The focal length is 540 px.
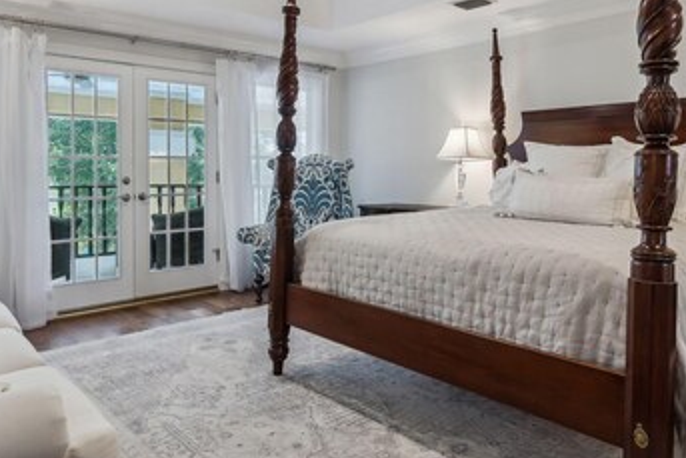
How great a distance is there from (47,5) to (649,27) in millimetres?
4089

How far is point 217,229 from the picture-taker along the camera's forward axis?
5125 millimetres

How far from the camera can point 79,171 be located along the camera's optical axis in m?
4.41

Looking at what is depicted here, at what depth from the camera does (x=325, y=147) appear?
224 inches

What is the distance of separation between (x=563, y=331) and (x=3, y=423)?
1.58 metres

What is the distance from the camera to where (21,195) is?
396cm

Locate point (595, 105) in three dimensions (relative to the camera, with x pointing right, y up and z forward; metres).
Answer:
(1.83, 0.90, 3.72)

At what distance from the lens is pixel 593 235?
2.36 m

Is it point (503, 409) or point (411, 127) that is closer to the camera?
point (503, 409)

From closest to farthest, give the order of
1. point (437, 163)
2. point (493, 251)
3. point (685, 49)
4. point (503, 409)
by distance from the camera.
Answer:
point (493, 251) → point (503, 409) → point (685, 49) → point (437, 163)

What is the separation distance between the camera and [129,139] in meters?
4.58

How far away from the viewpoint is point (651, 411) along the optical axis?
1.54m

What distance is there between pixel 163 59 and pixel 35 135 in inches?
48.6

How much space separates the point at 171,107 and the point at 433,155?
2.42m

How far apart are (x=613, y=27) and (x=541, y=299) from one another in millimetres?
2725

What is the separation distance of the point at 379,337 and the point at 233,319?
1.93 meters

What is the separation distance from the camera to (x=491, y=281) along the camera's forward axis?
2.04 meters

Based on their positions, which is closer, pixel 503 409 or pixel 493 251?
pixel 493 251

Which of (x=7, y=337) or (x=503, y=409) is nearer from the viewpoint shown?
(x=7, y=337)

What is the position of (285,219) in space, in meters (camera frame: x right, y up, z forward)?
(-0.31, 0.07, 2.97)

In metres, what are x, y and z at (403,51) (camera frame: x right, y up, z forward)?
(0.60, 1.75, 5.09)

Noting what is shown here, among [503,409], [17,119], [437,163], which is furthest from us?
[437,163]

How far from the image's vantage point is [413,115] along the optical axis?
5.12m
